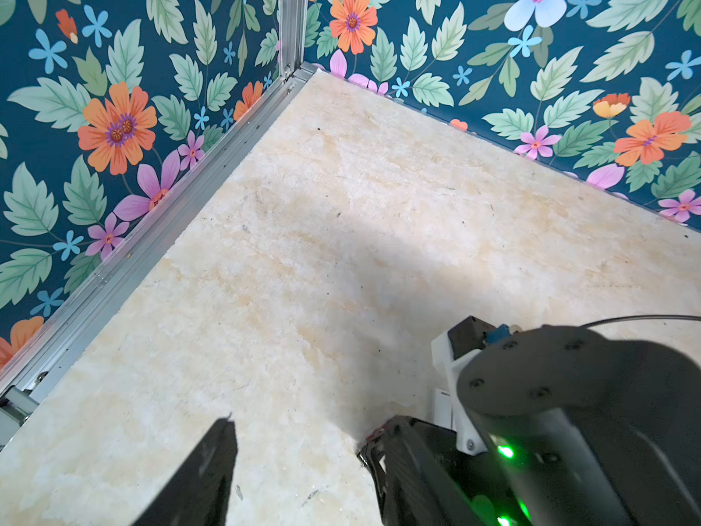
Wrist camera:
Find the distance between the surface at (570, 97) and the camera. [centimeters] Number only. 48.3
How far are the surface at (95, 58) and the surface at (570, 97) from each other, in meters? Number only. 0.612
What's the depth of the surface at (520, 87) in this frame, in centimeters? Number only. 48.9
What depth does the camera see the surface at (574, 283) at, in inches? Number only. 17.2
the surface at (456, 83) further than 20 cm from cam yes
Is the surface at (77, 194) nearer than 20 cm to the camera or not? no
